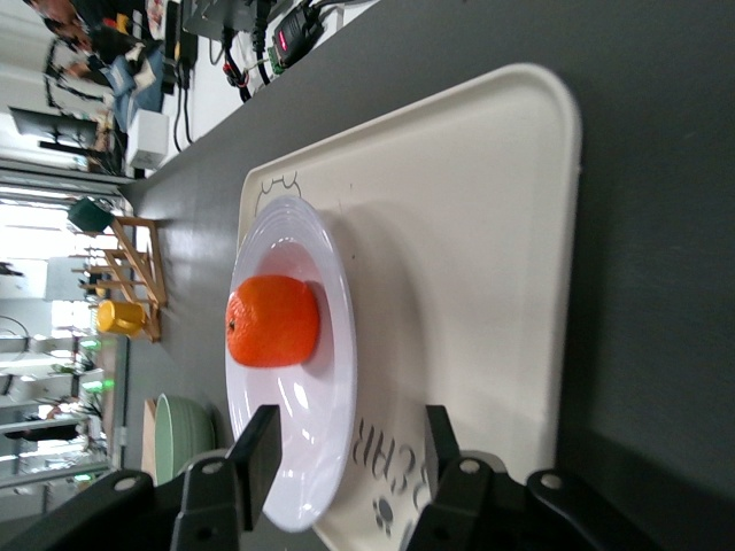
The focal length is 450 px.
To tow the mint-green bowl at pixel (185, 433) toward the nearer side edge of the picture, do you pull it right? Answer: no
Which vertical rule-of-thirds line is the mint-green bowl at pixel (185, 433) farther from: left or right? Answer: right
